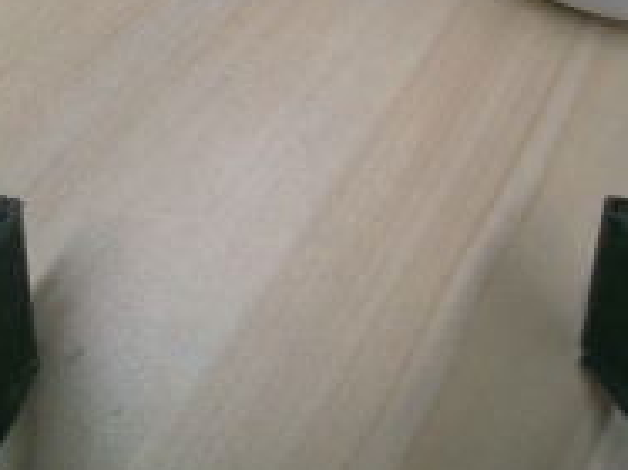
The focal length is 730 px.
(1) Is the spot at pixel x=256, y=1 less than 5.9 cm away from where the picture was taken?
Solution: Nope
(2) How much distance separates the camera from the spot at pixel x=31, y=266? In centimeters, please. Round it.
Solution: I'd say 10 cm.
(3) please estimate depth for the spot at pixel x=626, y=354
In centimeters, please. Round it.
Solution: It's about 9 cm away.
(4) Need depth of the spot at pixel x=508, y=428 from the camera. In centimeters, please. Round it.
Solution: Close to 10 cm.
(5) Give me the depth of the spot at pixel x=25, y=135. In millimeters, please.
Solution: It's roughly 114 mm from the lens.
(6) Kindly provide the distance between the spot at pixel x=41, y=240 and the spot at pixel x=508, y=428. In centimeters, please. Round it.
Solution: Approximately 7 cm.
